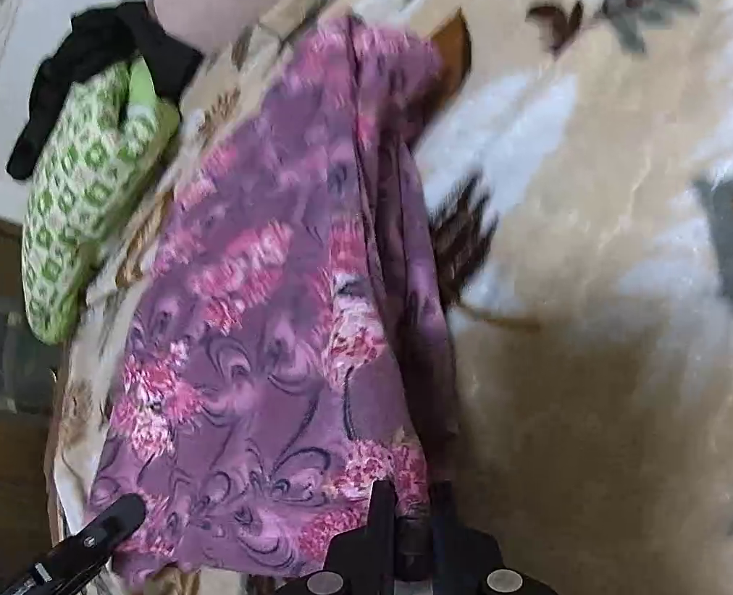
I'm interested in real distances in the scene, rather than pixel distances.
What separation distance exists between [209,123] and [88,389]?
41.0 centimetres

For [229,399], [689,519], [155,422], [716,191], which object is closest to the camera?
[689,519]

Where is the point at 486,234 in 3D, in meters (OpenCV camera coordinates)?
(0.045, -0.025, 0.168)

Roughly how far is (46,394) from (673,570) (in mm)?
1379

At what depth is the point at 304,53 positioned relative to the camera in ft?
0.782

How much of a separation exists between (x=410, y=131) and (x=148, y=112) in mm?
484

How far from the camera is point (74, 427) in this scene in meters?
0.509

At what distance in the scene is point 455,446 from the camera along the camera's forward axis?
14.5cm

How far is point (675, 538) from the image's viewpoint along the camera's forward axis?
0.085m

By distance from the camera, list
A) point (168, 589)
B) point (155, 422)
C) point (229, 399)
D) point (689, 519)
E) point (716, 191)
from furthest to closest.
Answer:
point (168, 589) → point (155, 422) → point (229, 399) → point (716, 191) → point (689, 519)

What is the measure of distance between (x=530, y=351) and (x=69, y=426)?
61.9cm

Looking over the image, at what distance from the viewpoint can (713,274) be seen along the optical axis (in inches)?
4.09

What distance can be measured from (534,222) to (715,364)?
0.081 meters

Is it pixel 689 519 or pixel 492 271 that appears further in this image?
pixel 492 271

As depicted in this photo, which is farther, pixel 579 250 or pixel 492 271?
pixel 492 271

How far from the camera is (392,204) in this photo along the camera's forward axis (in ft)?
0.596

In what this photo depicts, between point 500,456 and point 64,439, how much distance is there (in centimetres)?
60.0

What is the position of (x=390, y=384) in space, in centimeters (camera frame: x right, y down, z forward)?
(0.7, 2.6, 13.0)

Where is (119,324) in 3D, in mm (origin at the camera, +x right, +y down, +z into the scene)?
(-322, 22, 521)

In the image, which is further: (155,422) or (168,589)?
(168,589)

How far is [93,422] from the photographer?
0.503 m

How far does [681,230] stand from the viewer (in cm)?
11.5

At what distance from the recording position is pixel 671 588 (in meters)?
0.080
